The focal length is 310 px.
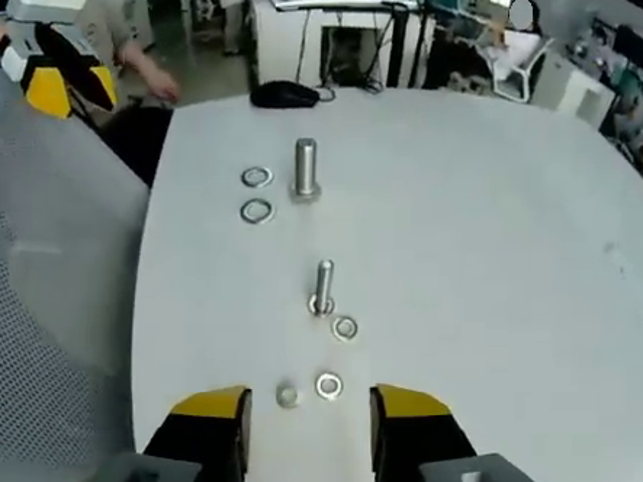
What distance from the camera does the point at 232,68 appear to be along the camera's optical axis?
2.731m

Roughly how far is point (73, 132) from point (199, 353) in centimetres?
25.5

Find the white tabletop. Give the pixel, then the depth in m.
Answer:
[508, 282], 0.265 m

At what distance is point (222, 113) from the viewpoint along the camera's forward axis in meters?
0.449

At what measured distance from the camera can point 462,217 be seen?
31.8cm

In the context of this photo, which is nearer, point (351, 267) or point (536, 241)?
point (351, 267)

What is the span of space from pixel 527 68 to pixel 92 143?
7.830ft

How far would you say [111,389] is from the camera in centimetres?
19.4

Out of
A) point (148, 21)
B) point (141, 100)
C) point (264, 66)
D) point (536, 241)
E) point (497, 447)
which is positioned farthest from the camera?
point (148, 21)

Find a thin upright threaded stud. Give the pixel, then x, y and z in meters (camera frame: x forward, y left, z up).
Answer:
(322,288), at (0.205, -0.001, -0.032)

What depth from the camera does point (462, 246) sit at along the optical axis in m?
0.291

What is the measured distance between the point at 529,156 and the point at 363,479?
1.767 feet

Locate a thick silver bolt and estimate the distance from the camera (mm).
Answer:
(306,170), 286 mm

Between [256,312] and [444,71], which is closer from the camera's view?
[256,312]

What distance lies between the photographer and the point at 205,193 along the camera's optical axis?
1.052ft

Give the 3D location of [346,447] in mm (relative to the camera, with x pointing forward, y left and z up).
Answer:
(170, -19, -136)

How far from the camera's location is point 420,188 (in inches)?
13.56

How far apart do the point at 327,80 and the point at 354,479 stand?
256.8 centimetres

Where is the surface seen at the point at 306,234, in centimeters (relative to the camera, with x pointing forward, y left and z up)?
(28.8, 1.3, 0.6)

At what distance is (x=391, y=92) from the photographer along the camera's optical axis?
535 mm
